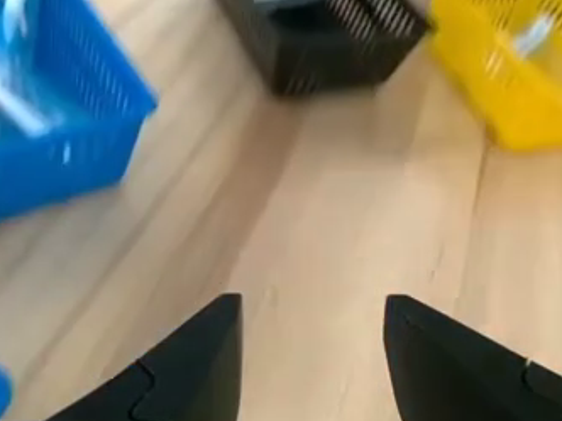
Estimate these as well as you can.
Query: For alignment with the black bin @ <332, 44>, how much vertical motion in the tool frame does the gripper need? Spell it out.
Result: up: two inches
